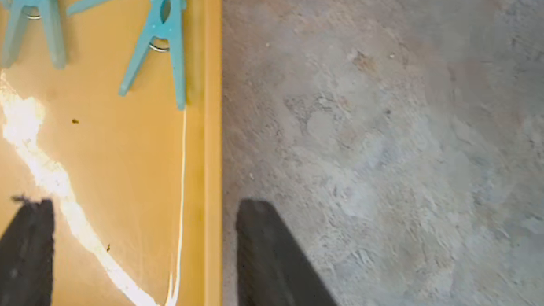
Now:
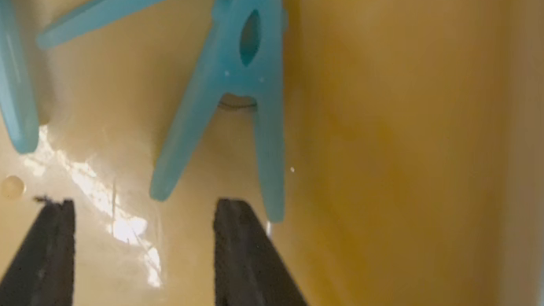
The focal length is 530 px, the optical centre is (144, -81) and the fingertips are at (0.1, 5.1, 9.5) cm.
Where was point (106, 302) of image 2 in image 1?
[94, 149]
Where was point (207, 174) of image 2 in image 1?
[144, 80]
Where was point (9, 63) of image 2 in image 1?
[53, 21]
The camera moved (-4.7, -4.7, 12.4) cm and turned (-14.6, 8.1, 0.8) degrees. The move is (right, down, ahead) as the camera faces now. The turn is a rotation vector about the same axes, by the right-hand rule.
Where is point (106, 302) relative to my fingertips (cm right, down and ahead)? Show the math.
In image 1: (94, 149)
Lens distortion: small
Without the rotation = (94, 149) rotated by (14.6, -8.1, -0.8) degrees = (25, 6)
Shift in y = 6 − 302 = -296 px
Pixels from centre = 6 − (-81) = 87 px
Depth = (focal length × move down − pixels from centre × move ahead) ÷ shift = (530 × (-4.7) − 87 × 12.4) ÷ (-296) = (-2491 − 1078.8) ÷ (-296) = -3569.8 ÷ (-296) = 12.1 cm
Right of the camera ≈ -0.9 cm
Down from the camera ≈ 8.1 cm
From the fingertips = (right, down, depth) − fingertips = (-0.9, 8.1, 12.1) − (0.1, 5.1, 9.5) = (-1.0, 3.0, 2.6) cm
Between the fingers? no
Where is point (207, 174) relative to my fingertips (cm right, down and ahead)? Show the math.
In image 1: (144, 80)
Lens distortion: small
Without the rotation = (144, 80) rotated by (14.6, -8.1, -0.8) degrees = (71, -59)
Shift in y = -59 − 174 = -233 px
Pixels from centre = -59 − (-81) = 22 px
Depth = (focal length × move down − pixels from centre × move ahead) ÷ shift = (530 × (-4.7) − 22 × 12.4) ÷ (-233) = (-2491 − 272.8) ÷ (-233) = -2763.8 ÷ (-233) = 11.9 cm
Right of the camera ≈ 1.4 cm
Down from the camera ≈ 5.3 cm
From the fingertips = (right, down, depth) − fingertips = (1.4, 5.3, 11.9) − (0.1, 5.1, 9.5) = (1.3, 0.2, 2.4) cm
Between the fingers? no
